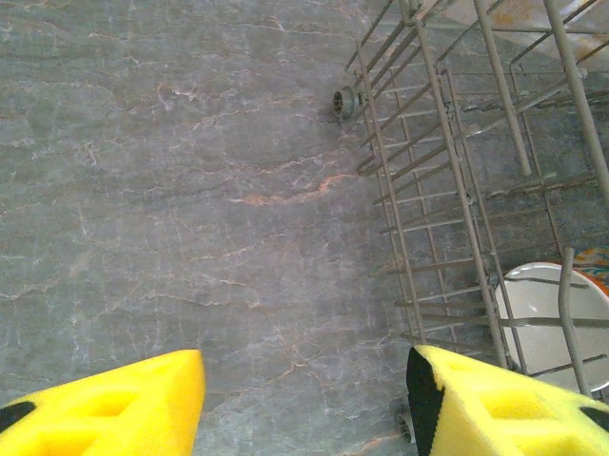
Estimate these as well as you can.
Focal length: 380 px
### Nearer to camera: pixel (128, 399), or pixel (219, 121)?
pixel (128, 399)

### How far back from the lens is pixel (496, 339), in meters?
0.228 metres

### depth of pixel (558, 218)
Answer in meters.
0.475 metres

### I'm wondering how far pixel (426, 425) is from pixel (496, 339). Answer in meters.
0.177 metres

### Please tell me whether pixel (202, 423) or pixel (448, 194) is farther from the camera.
pixel (448, 194)

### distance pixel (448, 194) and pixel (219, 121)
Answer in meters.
0.271 metres

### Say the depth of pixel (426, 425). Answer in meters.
0.080 metres

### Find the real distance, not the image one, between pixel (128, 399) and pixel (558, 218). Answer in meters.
0.546 metres

